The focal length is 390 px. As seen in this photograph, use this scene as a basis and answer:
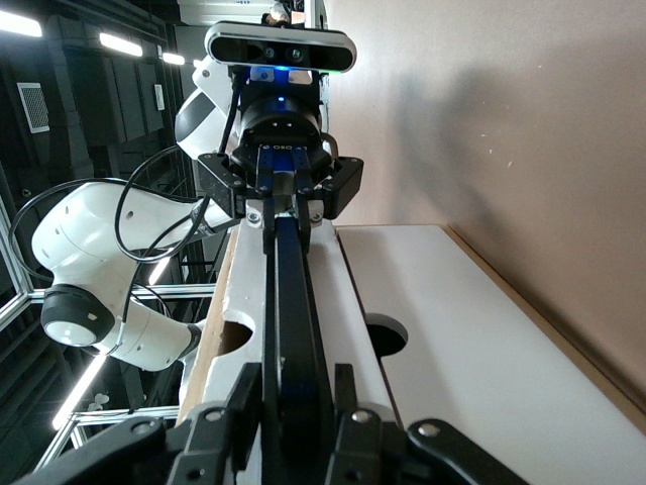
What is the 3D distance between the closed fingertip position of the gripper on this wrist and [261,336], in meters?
0.04

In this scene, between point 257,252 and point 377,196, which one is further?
point 377,196

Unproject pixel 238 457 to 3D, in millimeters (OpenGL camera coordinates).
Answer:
(-27, -67, -121)

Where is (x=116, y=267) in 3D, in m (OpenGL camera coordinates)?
(-0.282, -0.031, -0.525)

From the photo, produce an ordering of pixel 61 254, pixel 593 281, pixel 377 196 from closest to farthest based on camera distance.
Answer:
pixel 593 281 → pixel 61 254 → pixel 377 196

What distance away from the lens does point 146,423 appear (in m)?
0.11

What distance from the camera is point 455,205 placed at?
0.37m

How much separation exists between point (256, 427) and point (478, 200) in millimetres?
264

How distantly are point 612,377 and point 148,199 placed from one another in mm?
459

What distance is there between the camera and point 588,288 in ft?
0.69

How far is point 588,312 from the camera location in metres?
0.21

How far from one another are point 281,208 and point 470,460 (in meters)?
0.20

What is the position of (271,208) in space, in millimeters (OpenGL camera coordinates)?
(-34, 22, -247)

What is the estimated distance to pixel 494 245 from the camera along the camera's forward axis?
1.003 ft

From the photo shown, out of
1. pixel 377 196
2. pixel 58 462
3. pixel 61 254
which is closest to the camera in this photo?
pixel 58 462

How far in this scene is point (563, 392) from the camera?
181 mm

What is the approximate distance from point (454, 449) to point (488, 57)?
0.985 feet

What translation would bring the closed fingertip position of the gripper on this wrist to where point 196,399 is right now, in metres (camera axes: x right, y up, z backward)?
(-0.045, -0.007, -0.004)

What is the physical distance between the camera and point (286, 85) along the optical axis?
30.6 centimetres

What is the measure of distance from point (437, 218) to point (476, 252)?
9.3cm

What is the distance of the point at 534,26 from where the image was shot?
0.808 ft

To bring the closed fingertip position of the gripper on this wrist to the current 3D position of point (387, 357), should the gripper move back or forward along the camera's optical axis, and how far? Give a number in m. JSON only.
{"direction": "forward", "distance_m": 0.038}

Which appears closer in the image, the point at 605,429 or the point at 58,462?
the point at 58,462

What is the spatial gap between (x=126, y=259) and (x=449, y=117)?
0.45 metres

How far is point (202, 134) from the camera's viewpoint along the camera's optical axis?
41.2 cm

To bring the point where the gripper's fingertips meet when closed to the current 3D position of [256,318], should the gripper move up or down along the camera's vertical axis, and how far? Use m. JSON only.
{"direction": "up", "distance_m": 0.021}
